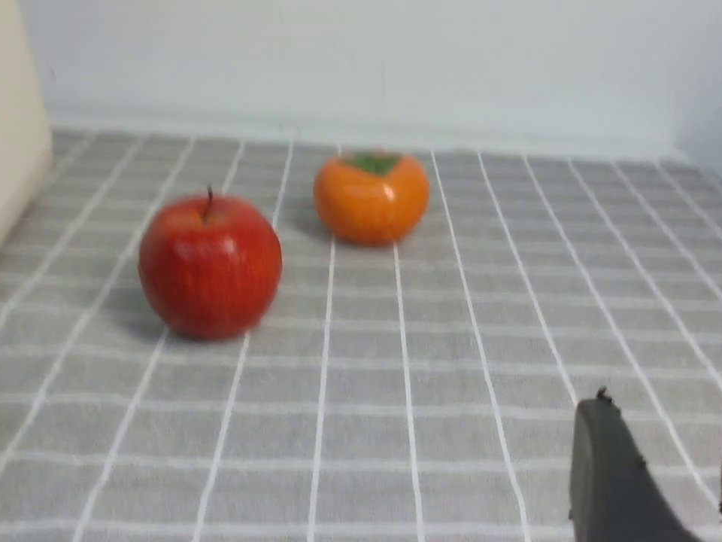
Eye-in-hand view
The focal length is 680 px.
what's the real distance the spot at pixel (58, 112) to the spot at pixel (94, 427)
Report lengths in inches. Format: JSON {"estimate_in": 19.7}
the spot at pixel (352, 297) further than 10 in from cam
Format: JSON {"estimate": true}
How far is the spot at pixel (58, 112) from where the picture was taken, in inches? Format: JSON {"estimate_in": 29.4}
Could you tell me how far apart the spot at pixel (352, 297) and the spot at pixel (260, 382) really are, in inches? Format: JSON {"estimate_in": 4.1}
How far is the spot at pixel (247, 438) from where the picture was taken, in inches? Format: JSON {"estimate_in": 13.6}
